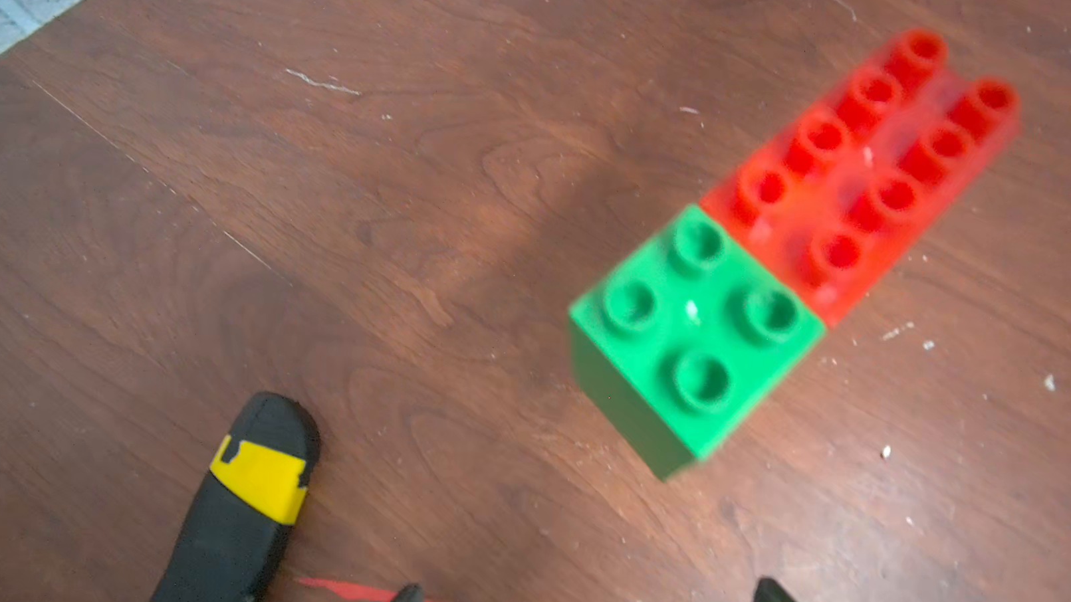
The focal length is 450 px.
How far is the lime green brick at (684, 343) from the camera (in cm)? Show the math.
Real size: about 3.0 cm
Opposite edges: (613, 272), (751, 410)
Size in the image = sqrt((751 - 613)^2 + (410 - 272)^2) = 195 px
Distance = focal length * real size / size in the image = 450 * 3.0 / 195 = 6.9 cm
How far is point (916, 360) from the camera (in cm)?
21.3
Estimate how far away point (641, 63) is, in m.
0.275
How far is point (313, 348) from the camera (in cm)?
21.7
